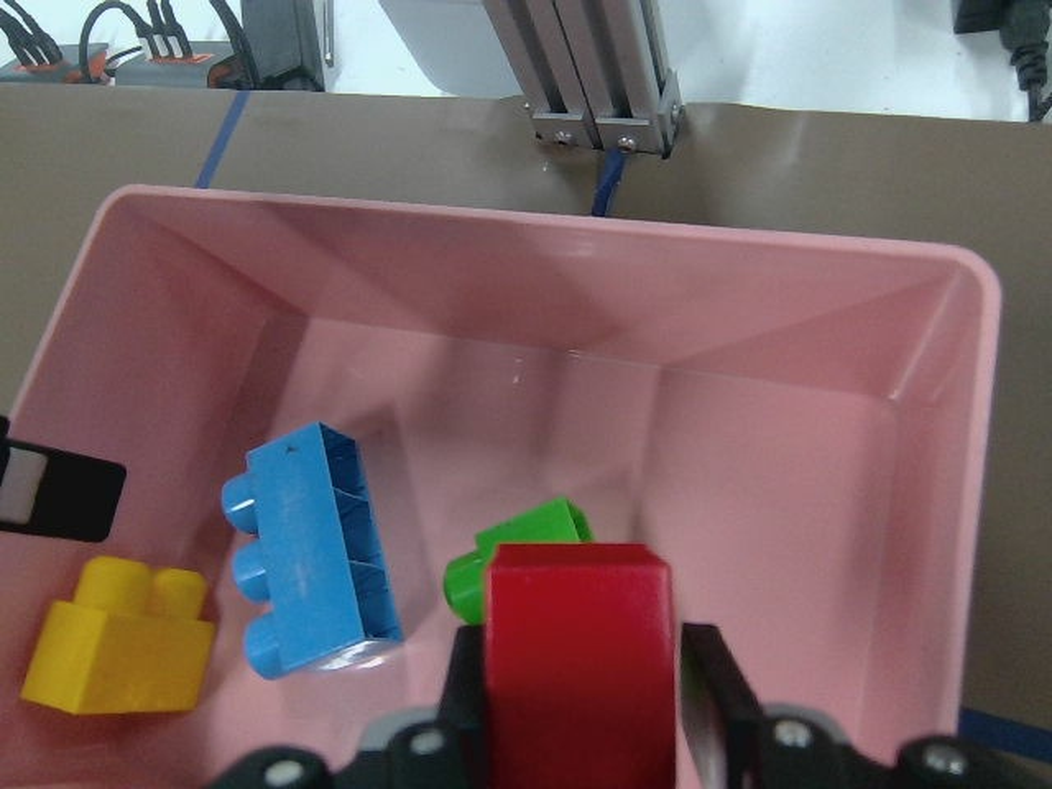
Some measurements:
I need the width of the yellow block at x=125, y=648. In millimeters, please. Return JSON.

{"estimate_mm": 67}

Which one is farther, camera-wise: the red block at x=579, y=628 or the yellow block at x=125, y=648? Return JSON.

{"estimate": "yellow block"}

